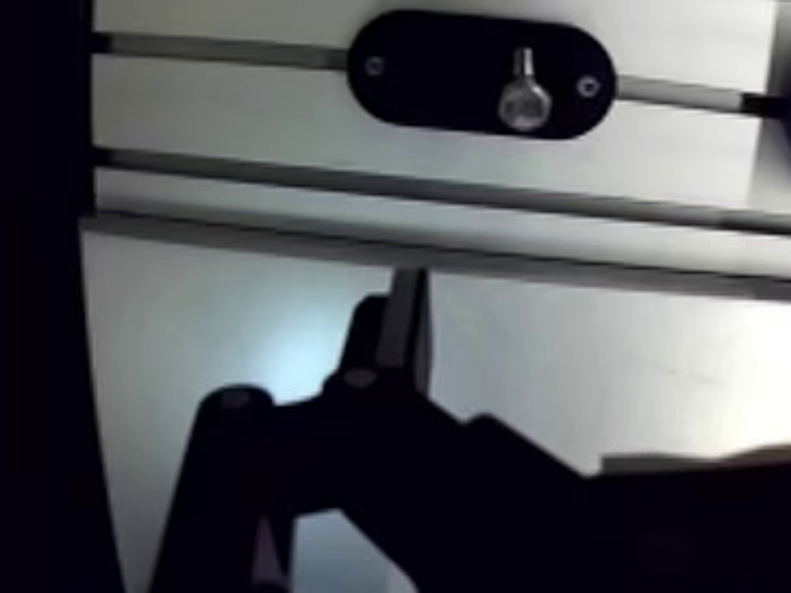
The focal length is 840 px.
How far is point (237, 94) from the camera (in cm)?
32.9
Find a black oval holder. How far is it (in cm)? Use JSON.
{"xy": [431, 57], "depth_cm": 31.4}
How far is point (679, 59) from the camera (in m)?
0.325
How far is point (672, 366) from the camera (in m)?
0.348
